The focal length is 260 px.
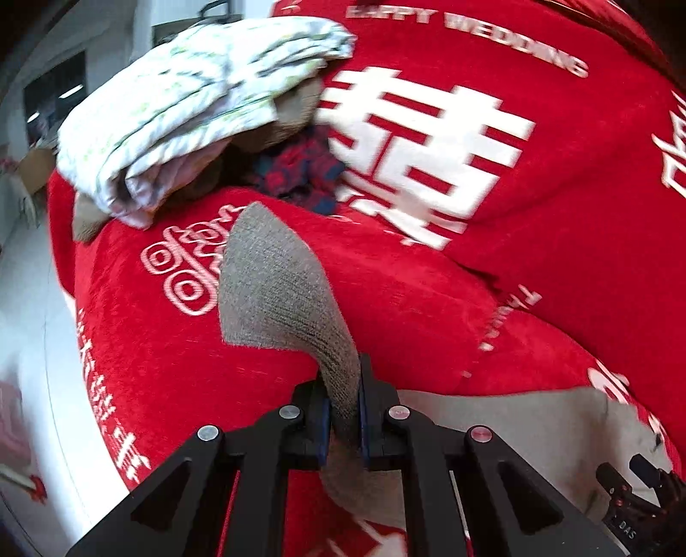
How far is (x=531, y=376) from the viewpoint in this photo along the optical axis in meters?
0.245

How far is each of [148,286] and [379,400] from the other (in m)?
0.294

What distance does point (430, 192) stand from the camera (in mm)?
355

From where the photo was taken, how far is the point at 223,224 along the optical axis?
1.106ft

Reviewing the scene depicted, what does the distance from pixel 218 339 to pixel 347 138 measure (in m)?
0.376

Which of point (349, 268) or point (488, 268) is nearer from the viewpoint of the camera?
point (349, 268)

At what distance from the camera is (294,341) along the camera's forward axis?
8.5cm

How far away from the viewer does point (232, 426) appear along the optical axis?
0.173 meters

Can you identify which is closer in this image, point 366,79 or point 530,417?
point 530,417

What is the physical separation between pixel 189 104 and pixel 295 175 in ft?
0.655

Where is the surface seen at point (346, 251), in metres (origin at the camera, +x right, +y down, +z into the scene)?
(0.001, -0.050, 0.319)

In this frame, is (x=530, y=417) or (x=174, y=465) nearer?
(x=174, y=465)

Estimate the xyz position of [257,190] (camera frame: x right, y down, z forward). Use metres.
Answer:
(-0.146, -0.169, 0.397)

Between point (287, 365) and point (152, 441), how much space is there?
14.6 cm

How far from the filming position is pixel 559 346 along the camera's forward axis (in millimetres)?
286

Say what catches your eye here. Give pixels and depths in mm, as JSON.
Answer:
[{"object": "red cover", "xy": [536, 257], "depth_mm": 299}]

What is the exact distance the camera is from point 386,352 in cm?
24.5

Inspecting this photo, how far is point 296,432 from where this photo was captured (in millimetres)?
72
